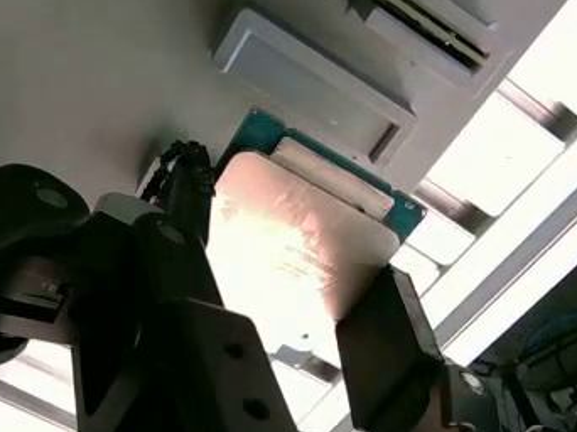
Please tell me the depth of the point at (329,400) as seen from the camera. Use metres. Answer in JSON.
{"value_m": 0.264}
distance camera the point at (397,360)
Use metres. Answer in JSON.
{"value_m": 0.136}
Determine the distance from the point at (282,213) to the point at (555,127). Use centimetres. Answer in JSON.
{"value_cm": 11.4}
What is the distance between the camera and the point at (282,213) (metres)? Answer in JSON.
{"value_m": 0.144}
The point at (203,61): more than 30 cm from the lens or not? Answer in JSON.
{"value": false}
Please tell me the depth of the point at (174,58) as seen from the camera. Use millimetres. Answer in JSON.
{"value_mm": 193}
